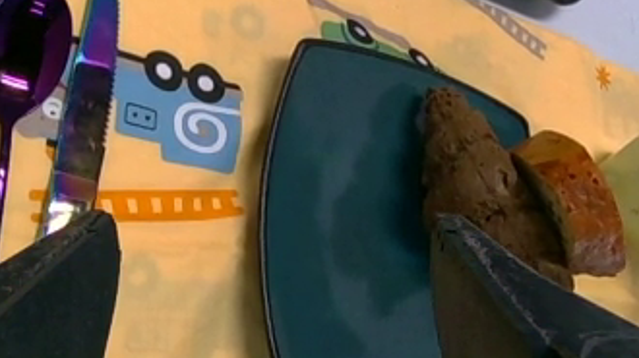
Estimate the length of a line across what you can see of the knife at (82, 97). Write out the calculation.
True span ≈ 2.0 cm
Endpoints: (64, 94), (111, 103)
Apparent span = sqrt((111 - 64)^2 + (103 - 94)^2) = 48 px
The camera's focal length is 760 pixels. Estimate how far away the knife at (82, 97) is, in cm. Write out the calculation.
Depth = focal length * true span / apparent span = 760 * 2.0 / 48 = 31.7 cm
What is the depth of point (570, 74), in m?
0.525
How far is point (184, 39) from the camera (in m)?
0.350
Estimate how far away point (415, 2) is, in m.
0.447
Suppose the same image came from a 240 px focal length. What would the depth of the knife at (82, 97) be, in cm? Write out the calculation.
Depth = focal length * true span / apparent span = 240 * 2.0 / 48 = 10.0 cm
